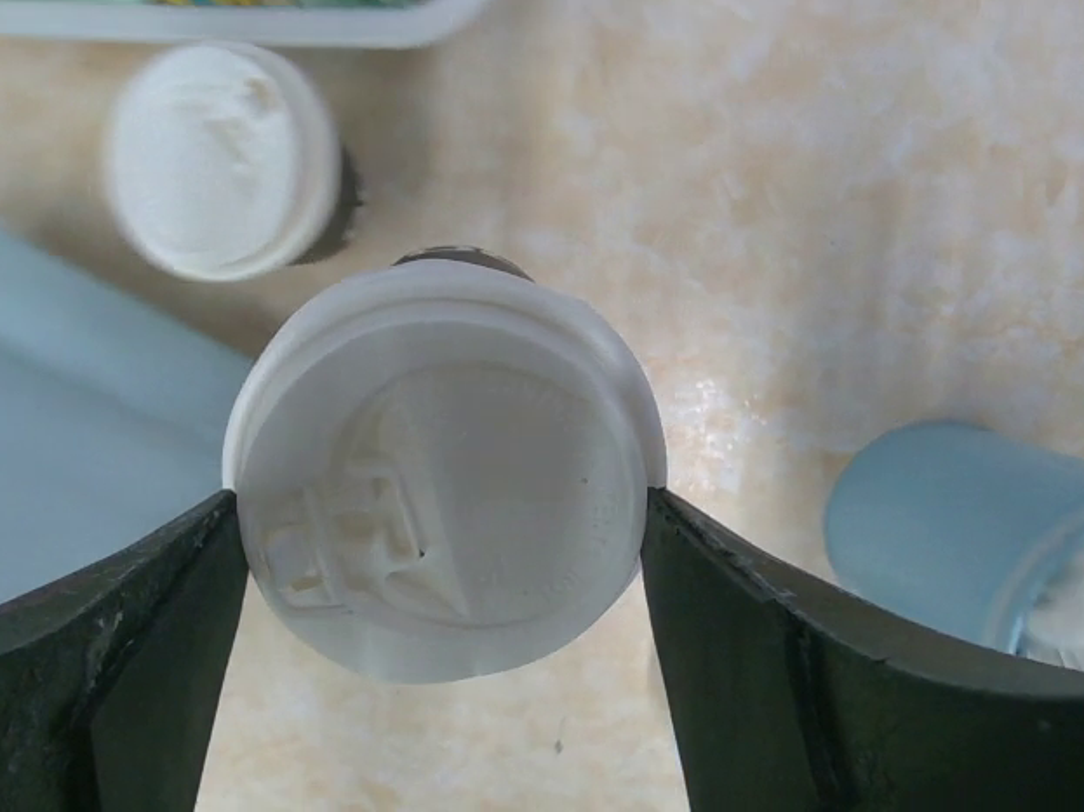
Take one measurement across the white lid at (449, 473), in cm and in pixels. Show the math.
Real size ≈ 8.2 cm
Endpoints: (387, 269), (508, 668)
Size in pixels = √((508 − 387)² + (668 − 269)²) = 417 px
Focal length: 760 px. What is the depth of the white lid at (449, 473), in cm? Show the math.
Distance = focal length × real size / size in pixels = 760 × 8.2 / 417 = 14.9 cm
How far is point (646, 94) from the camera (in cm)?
36.5
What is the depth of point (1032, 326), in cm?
35.6
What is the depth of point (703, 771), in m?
0.11
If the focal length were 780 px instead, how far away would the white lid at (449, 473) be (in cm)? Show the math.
Distance = focal length × real size / size in pixels = 780 × 8.2 / 417 = 15.3 cm
